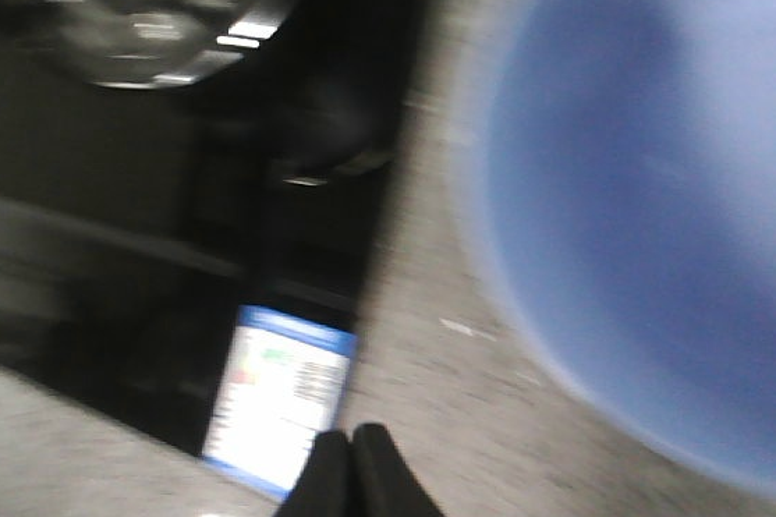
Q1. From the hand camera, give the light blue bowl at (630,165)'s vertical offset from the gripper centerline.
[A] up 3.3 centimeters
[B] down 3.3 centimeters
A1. A

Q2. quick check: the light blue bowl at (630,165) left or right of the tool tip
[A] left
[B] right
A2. B

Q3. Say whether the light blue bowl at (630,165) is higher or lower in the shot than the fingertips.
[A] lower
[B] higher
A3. B

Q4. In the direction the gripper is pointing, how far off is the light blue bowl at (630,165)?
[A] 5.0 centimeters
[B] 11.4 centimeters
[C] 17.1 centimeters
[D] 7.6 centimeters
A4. B

